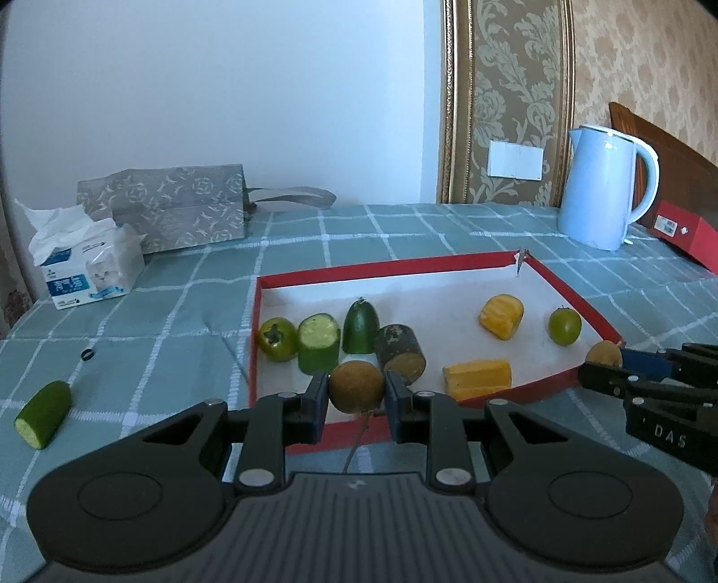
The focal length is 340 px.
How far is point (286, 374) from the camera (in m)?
0.259
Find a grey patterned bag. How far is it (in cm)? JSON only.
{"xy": [195, 205], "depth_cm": 46.2}
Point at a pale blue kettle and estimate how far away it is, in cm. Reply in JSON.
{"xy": [597, 215], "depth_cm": 50.1}
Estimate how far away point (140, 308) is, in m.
0.340
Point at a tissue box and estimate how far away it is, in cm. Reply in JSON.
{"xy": [103, 266], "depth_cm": 33.0}
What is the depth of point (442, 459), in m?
0.067
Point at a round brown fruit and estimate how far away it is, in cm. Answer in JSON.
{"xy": [355, 381], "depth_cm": 13.3}
